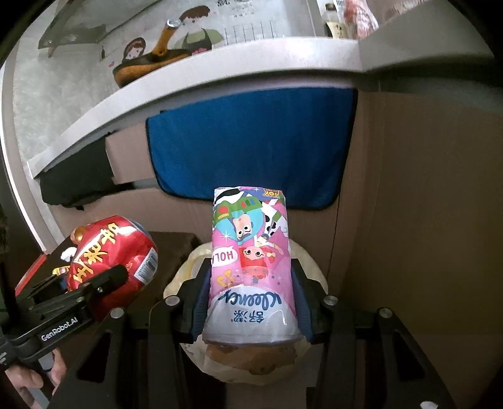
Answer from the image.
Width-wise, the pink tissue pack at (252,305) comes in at 43 mm.
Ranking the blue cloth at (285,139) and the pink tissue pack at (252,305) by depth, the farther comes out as the blue cloth.
